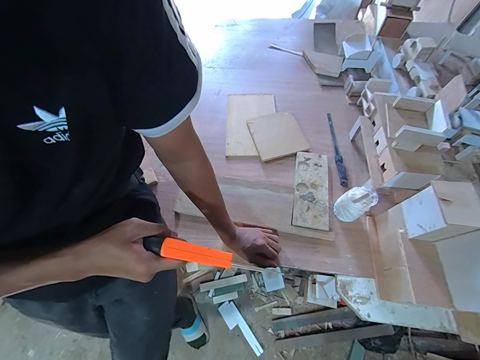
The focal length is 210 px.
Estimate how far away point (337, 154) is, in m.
0.670
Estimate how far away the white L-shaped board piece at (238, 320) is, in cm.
105.8
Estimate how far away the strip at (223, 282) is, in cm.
112.9
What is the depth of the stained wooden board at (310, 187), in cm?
59.6
